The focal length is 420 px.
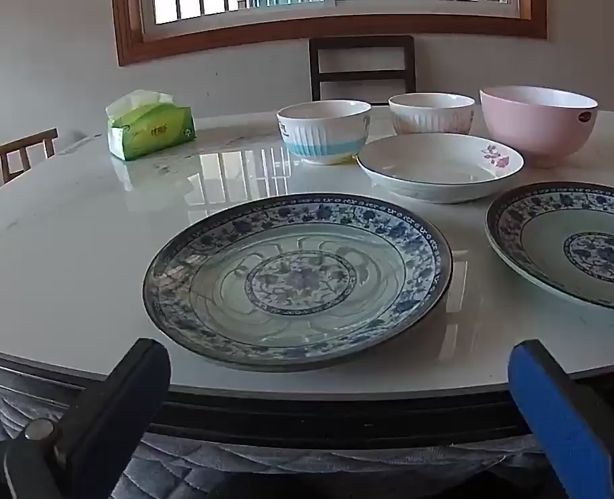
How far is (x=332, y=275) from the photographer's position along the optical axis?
10.74 inches

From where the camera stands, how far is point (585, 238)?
0.27 metres

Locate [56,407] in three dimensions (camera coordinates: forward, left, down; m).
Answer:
(0.221, 0.165, 0.106)

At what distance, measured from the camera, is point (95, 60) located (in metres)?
1.29

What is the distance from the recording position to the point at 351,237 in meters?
0.31

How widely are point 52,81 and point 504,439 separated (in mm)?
1767

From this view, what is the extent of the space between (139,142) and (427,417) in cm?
58.1

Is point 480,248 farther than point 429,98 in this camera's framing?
No

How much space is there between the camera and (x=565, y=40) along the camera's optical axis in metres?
1.14

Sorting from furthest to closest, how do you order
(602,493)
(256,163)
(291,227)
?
(256,163), (291,227), (602,493)

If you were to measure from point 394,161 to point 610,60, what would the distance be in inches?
55.74

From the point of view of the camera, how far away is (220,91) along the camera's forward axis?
52.41 inches

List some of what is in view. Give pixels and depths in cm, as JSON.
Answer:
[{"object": "green tissue pack", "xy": [150, 126], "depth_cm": 60.7}, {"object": "white shallow dish", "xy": [439, 167], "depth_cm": 44.2}, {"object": "pink bowl", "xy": [538, 120], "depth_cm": 36.8}, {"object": "white marble table", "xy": [42, 238], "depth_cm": 38.6}, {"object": "white ribbed bowl", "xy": [431, 113], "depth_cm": 45.3}, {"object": "white-and-blue bowl", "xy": [323, 131], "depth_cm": 44.2}]

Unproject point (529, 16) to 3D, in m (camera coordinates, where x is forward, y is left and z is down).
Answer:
(1.122, -0.770, -0.806)

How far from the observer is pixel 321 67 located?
4.173 feet

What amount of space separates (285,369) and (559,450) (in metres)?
0.13

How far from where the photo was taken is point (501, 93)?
0.47 meters

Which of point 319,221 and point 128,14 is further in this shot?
point 128,14
